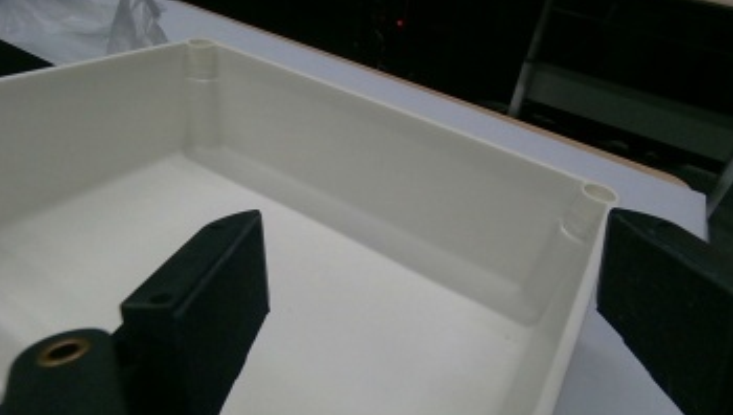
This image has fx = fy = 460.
Operator: Give the depth of pixel (717, 269) relative to the camera. Measure in m. Return JSON.
Robot: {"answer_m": 0.068}
Operator: Give the depth of pixel (19, 160) relative to the camera. Measure in m. Return JSON.
Robot: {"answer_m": 0.258}
Operator: Give me the depth of pixel (468, 307). Measure in m. Return JSON.
Robot: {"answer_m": 0.257}
